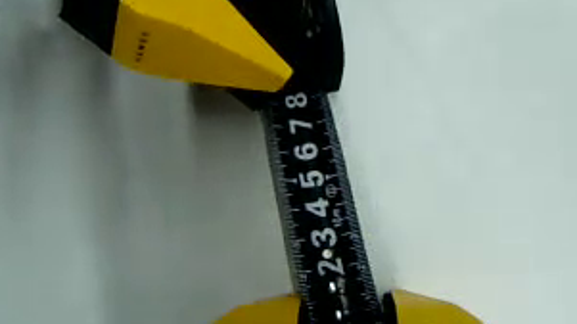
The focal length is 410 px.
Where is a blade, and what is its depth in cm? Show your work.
Location: (315, 198)
Endpoints: (286, 221), (353, 205)
Size in pixels = √((353 − 286)² + (221 − 205)²) = 69 px
Actual size ≈ 2.1 cm
Distance from the camera = focal length × actual size ÷ size in pixels = 410 × 2.1 ÷ 69 = 12.5 cm
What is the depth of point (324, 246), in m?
0.116
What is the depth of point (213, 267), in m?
0.132
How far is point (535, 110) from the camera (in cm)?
14.7
